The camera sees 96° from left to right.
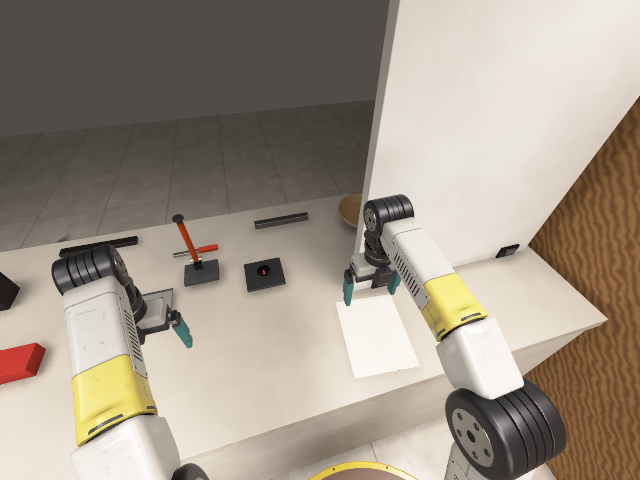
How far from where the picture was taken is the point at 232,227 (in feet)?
4.550

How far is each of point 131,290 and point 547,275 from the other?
145.1cm

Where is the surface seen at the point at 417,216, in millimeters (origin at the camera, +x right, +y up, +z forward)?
(313, 75, 931)

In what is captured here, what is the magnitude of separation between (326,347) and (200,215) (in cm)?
234.8

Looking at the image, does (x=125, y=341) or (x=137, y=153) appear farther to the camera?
(x=137, y=153)

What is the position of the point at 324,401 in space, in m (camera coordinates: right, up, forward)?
(0.013, -0.479, 0.861)

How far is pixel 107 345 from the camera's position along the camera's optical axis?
35.5 centimetres

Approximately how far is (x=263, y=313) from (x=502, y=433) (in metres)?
0.848

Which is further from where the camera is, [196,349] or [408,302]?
[408,302]

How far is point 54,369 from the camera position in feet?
3.006

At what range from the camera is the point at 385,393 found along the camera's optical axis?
888mm

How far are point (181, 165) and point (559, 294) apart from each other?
147.09 inches

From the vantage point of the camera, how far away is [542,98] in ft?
2.447

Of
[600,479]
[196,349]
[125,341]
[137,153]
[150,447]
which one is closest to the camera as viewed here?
[150,447]

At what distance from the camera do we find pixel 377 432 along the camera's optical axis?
140.6cm

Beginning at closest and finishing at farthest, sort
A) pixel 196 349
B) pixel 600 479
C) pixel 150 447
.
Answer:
pixel 150 447 → pixel 196 349 → pixel 600 479

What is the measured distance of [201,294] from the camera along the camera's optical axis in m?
1.119

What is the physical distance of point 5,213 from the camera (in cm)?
288.0

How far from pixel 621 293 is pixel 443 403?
2.731 ft

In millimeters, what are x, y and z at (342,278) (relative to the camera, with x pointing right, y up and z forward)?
(92, -157, 1181)

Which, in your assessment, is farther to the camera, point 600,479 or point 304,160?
point 304,160

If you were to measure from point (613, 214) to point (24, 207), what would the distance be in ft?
14.696

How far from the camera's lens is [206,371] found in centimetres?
91.7
